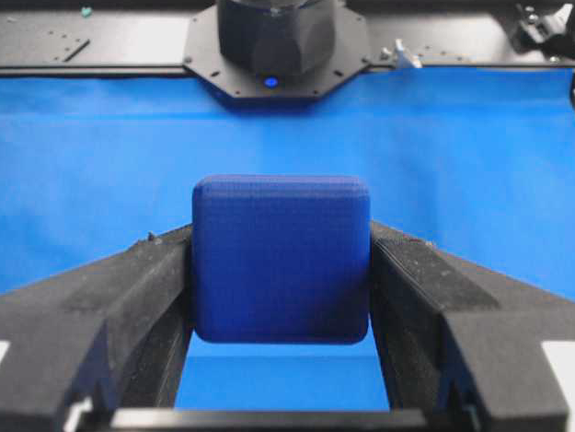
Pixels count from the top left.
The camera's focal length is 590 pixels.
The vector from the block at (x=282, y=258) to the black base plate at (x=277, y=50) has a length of 18.2 in.
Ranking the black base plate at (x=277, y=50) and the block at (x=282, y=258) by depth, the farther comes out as the black base plate.
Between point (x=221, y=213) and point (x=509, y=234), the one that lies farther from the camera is point (x=509, y=234).
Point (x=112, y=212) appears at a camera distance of 19.9 in.
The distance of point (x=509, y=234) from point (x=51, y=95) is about 18.0 in.
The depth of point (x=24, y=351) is 3.5 in.
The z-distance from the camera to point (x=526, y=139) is 22.3 in.
